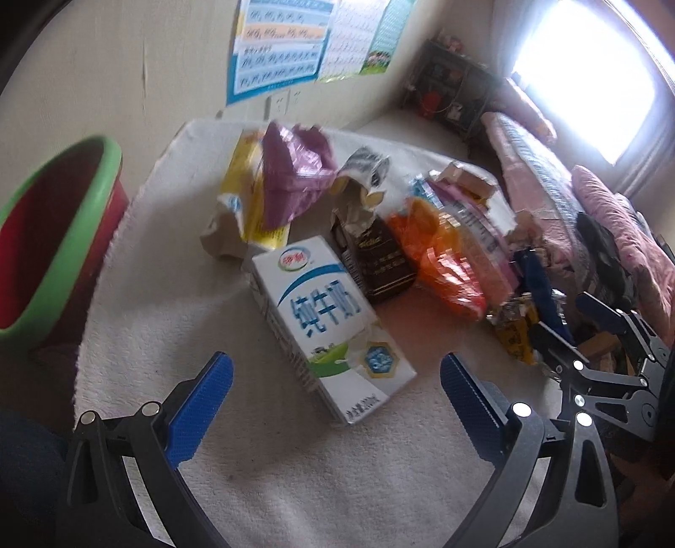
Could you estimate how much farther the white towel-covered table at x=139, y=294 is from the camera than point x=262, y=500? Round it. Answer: 4 cm.
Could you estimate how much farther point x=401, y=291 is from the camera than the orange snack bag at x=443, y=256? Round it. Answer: 4 cm.
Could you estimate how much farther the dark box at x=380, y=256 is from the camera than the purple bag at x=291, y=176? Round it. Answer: 5 cm.
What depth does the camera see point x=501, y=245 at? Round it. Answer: 22 cm.
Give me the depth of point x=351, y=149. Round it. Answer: 32 cm.
